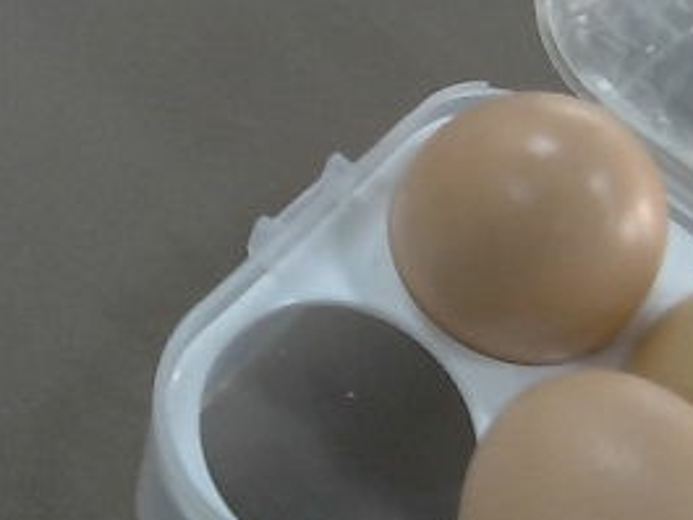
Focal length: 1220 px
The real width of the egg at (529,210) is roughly 4.0 centimetres.
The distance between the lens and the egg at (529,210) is 17.6 centimetres.
